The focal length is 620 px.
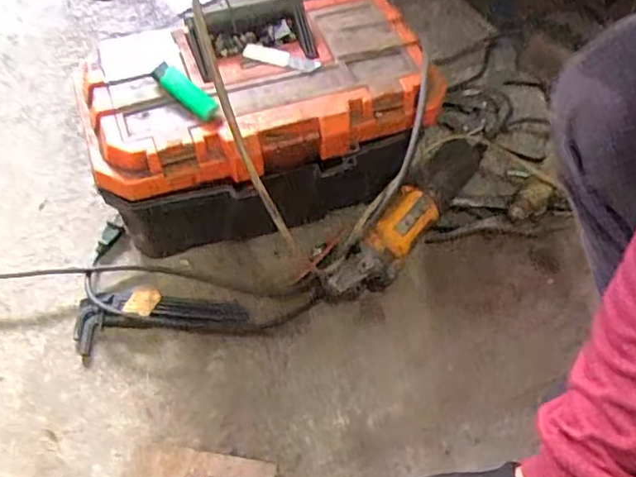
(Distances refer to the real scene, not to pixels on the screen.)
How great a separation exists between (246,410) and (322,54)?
407 millimetres

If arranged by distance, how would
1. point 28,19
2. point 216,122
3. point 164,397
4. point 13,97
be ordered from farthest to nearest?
point 28,19 → point 13,97 → point 164,397 → point 216,122

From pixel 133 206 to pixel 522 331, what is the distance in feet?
1.58

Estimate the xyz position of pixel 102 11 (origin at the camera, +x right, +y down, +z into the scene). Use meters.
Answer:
(-0.362, -0.381, 1.032)

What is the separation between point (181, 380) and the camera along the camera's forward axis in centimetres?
70.5

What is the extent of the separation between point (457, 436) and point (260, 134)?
1.284 feet

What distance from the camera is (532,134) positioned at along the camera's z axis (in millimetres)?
910

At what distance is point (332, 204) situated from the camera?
82.2 centimetres

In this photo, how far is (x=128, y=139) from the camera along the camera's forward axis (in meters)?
0.61

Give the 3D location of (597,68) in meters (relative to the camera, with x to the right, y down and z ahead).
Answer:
(0.186, -0.114, 0.424)

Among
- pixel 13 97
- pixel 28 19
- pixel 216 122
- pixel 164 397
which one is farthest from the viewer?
pixel 28 19

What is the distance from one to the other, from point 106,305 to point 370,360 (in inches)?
12.42

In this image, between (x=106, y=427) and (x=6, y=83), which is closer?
(x=106, y=427)

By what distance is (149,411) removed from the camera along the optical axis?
26.85 inches

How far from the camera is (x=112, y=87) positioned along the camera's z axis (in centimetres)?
64.3

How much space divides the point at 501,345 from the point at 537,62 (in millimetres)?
477

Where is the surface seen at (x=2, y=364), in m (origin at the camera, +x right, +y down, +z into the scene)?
(-0.362, 0.145, 0.701)

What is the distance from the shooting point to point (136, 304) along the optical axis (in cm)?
72.4

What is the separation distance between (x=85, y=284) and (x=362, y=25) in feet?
1.47

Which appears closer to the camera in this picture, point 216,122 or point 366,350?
point 216,122

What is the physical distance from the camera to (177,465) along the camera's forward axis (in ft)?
2.02

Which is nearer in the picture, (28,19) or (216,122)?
(216,122)

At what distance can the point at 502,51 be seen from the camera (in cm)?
98.9
